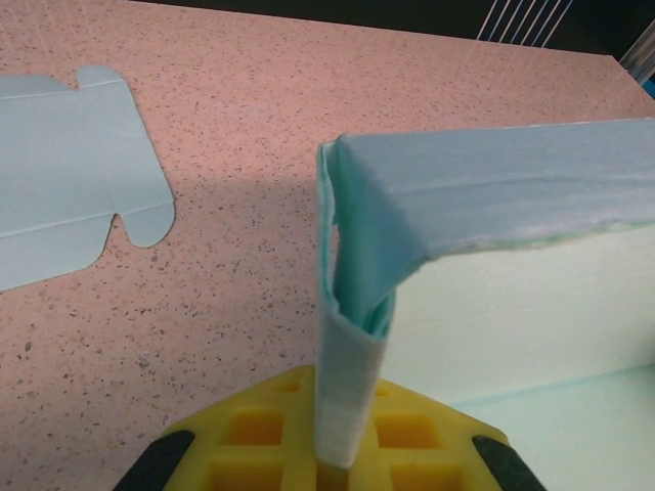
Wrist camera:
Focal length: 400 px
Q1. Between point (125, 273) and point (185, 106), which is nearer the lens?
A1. Point (125, 273) sits closer.

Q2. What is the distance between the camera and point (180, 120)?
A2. About 0.353 metres.

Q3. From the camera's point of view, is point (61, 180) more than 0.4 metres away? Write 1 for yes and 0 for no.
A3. 0

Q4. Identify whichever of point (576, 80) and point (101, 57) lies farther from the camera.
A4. The more distant is point (576, 80).

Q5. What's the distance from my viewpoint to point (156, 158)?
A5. Estimated at 0.316 metres.

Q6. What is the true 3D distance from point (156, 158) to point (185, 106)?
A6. It's about 0.075 metres.

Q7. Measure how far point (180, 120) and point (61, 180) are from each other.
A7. approx 0.110 metres

